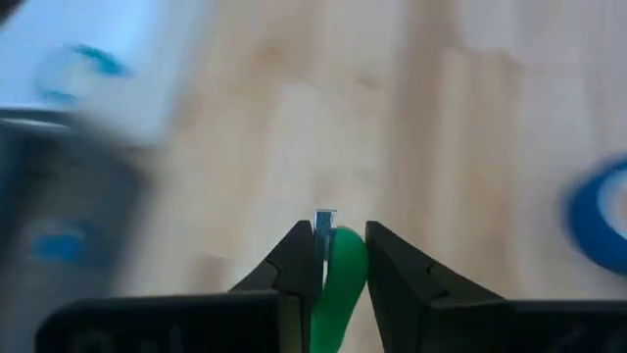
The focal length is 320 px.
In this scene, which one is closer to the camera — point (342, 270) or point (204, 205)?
point (342, 270)

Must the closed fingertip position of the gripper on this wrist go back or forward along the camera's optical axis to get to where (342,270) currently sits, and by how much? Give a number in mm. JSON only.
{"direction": "back", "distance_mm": 21}

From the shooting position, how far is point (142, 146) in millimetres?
270

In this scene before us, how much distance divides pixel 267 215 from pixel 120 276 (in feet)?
0.399

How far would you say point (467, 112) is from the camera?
219mm

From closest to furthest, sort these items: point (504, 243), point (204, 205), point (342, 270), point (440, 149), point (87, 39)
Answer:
1. point (342, 270)
2. point (504, 243)
3. point (440, 149)
4. point (204, 205)
5. point (87, 39)

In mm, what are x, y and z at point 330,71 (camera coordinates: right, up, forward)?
(12, 88, 257)

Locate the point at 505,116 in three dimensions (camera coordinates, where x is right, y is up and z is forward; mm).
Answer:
(127, 43, 212)

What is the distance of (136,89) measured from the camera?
29.8 centimetres

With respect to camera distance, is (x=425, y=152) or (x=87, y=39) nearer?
(x=425, y=152)

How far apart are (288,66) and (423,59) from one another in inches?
4.28

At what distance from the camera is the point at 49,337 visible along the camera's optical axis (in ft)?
0.118

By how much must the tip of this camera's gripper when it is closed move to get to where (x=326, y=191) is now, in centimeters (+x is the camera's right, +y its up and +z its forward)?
(-0.2, 1.1, 11.5)

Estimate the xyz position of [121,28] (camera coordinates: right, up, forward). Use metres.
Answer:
(-0.204, 0.159, 0.331)

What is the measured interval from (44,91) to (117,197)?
0.127 meters

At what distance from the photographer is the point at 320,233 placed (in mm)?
93

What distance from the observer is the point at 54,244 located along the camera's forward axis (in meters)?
0.264

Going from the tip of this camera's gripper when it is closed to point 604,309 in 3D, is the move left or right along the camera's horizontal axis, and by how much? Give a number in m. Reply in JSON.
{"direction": "right", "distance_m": 0.023}

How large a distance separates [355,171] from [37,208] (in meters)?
0.284

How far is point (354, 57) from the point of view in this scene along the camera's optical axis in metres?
0.256

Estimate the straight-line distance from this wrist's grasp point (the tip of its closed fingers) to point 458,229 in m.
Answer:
0.117

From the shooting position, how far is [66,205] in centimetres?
27.5

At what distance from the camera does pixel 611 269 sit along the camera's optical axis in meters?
0.168

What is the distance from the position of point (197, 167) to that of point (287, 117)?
0.084 metres

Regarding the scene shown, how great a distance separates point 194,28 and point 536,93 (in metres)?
0.282

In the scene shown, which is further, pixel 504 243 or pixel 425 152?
pixel 425 152

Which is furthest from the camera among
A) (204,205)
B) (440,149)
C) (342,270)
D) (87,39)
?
(87,39)
